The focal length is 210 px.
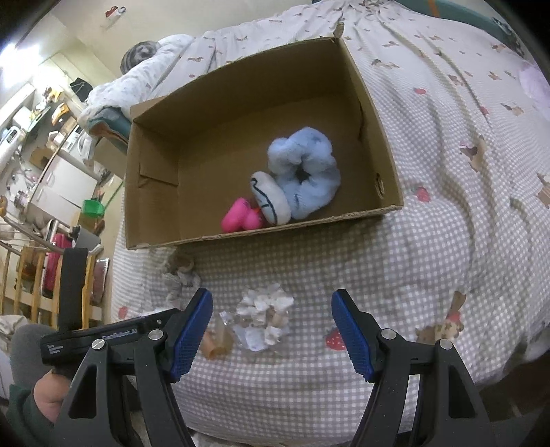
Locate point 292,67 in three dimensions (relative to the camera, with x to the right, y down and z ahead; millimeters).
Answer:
(22, -192, 180)

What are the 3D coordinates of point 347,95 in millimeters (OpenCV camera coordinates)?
(94, -180, 211)

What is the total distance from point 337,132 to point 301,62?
0.323 feet

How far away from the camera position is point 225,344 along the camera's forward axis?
19.9 cm

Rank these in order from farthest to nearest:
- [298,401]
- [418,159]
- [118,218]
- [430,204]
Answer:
[118,218] > [418,159] > [430,204] > [298,401]

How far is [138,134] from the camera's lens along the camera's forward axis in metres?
0.226

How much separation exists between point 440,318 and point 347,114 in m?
0.254

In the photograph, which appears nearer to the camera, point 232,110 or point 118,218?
point 232,110

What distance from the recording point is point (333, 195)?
22.0cm

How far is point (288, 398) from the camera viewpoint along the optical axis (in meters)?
0.158

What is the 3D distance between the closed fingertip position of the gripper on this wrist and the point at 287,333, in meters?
0.087

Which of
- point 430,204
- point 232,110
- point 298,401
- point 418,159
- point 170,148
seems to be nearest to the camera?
point 298,401

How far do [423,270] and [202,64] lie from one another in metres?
0.914

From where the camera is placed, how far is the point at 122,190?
158.7 centimetres

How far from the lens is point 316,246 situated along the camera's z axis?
20.5 centimetres

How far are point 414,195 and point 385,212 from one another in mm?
92

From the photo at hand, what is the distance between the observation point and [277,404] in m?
0.157

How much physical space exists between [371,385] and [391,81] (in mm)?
434

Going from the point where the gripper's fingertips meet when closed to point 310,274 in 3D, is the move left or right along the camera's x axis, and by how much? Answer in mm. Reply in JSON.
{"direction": "right", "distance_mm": 35}

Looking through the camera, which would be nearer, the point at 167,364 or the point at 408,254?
the point at 167,364

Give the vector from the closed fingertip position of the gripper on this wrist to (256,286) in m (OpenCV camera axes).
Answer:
(-0.019, 0.014, 0.090)

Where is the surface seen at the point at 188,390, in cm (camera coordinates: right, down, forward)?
(-9.7, 17.5, 18.3)

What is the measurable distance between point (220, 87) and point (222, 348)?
29.7cm

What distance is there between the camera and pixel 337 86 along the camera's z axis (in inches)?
8.32

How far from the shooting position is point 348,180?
22.4cm

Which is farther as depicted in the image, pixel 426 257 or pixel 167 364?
pixel 426 257

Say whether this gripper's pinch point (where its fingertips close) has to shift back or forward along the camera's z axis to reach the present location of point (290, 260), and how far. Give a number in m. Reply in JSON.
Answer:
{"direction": "forward", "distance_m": 0.082}
